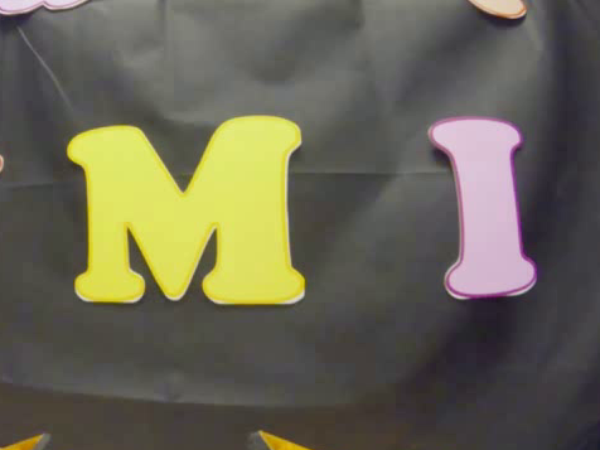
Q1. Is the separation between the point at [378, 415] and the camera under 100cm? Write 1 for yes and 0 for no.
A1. 1

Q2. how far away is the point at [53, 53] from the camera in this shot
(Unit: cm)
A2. I'd estimate 55.5cm.

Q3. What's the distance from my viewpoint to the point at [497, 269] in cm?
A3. That's 58.1cm.

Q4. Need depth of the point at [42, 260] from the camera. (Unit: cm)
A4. It's 54.4cm away.

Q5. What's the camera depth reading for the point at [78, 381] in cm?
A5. It's roughly 54.0cm from the lens.

